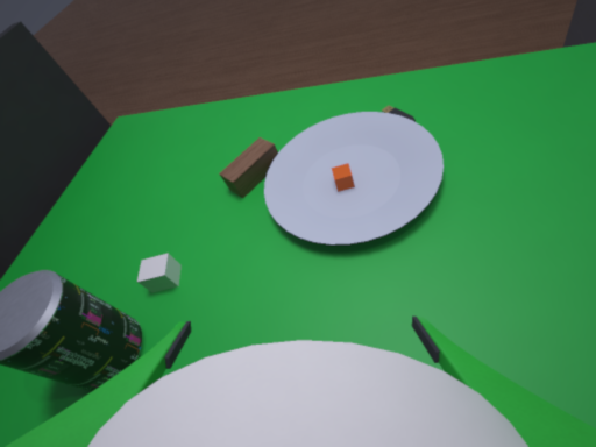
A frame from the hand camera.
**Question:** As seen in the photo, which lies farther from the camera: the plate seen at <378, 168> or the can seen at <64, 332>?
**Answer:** The plate

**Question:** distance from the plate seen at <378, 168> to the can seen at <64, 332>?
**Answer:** 0.331 m

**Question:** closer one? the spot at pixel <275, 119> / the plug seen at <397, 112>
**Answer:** The plug seen at <397, 112>

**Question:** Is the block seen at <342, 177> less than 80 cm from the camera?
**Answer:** Yes

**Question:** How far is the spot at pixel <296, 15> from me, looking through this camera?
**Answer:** 2.519 m

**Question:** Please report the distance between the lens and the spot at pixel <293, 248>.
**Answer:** 0.366 m

